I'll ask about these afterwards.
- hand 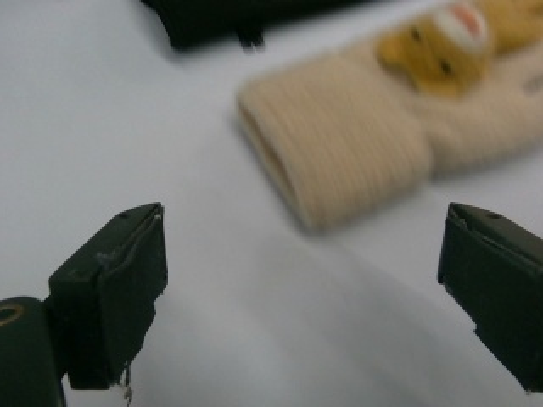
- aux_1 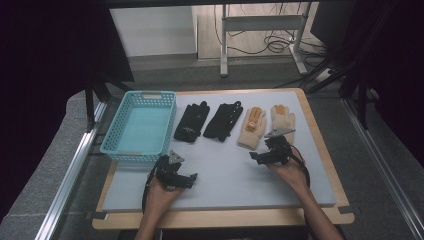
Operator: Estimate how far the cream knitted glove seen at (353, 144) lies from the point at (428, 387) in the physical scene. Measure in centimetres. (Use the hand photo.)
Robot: 8.4
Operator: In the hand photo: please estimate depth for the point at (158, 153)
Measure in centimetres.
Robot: 16.2
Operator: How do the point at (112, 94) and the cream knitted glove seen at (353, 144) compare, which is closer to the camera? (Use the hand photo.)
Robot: cream knitted glove seen at (353, 144)
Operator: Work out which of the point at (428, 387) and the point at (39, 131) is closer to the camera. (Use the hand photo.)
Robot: point at (428, 387)
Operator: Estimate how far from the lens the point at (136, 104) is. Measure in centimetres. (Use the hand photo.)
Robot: 17.8
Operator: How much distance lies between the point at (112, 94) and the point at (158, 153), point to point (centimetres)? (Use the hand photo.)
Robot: 4.7
